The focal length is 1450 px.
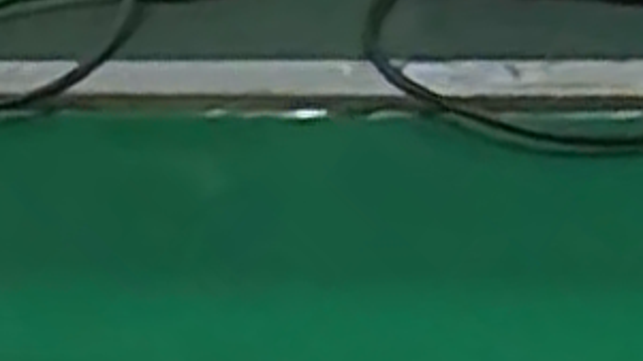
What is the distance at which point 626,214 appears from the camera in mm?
692

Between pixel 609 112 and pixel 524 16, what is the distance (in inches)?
4.94

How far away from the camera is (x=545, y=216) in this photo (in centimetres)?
70.5

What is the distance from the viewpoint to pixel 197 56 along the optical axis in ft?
2.822

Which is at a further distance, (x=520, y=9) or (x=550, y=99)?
(x=520, y=9)

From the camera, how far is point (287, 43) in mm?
867

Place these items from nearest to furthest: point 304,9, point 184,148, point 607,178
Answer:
point 607,178 < point 184,148 < point 304,9

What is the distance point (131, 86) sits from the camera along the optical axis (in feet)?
2.705

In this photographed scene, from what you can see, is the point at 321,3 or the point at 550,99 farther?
the point at 321,3

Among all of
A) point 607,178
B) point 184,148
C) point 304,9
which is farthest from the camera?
point 304,9

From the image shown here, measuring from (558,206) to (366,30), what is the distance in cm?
20.1

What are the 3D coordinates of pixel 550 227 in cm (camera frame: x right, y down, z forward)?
(11.1, 2.3, 70.4)

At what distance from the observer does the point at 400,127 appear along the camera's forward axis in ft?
2.494

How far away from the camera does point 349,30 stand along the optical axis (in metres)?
0.860

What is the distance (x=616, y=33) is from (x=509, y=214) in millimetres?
187

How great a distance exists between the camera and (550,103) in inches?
29.97

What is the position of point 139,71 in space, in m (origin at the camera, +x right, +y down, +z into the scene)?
(-0.104, -0.063, 0.834)

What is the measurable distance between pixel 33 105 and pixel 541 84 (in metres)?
0.281

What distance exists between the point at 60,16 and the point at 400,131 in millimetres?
229

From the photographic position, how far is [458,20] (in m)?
0.856

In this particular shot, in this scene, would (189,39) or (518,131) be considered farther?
(189,39)

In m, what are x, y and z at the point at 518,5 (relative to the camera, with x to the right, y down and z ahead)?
(0.116, -0.104, 0.854)

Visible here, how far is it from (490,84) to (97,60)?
22.5 centimetres
